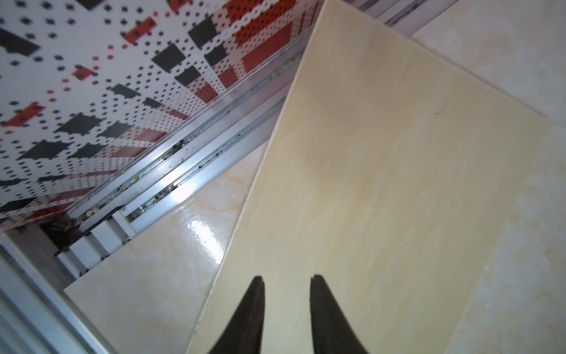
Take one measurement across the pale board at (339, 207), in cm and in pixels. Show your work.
Actual size ≈ 29.2 cm
Edge pixels: (258, 174), (483, 266)
Size in the image = sqrt((483 - 258)^2 + (266 - 174)^2) = 243 px
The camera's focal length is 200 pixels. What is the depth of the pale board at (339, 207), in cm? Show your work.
Distance = focal length * actual size / size in the image = 200 * 29.2 / 243 = 24.0 cm
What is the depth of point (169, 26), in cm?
12.2
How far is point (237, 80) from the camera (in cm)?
25.0
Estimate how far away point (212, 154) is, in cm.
23.8
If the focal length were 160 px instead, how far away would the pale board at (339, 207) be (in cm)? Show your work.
Distance = focal length * actual size / size in the image = 160 * 29.2 / 243 = 19.2 cm
